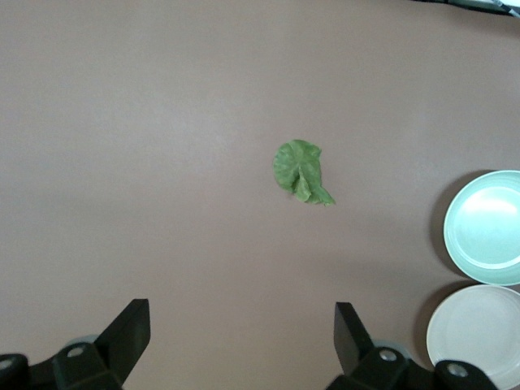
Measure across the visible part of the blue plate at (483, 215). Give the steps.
Real span: about 18.2 cm
Edge pixels: (481, 176), (481, 281)
Span in the image = 281 - 176 = 105 px
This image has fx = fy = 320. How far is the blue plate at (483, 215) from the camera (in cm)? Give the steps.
Distance = focal length * real span / span in the image = 320 * 18.2 / 105 = 55.5 cm
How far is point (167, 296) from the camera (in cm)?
60.2
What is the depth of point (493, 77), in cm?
53.3
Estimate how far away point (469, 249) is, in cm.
54.8
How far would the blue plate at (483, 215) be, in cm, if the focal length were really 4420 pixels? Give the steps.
Distance = focal length * real span / span in the image = 4420 * 18.2 / 105 = 766.1 cm
